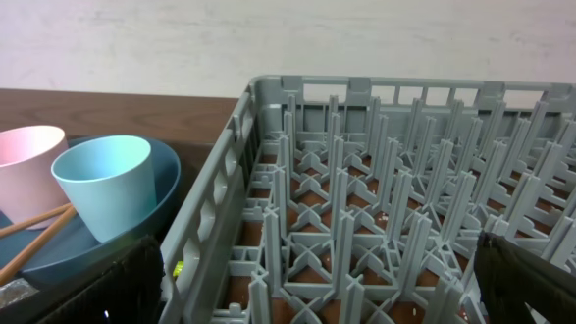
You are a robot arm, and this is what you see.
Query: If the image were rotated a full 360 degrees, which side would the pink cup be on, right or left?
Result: left
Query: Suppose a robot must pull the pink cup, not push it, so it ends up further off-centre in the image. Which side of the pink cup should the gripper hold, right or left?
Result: left
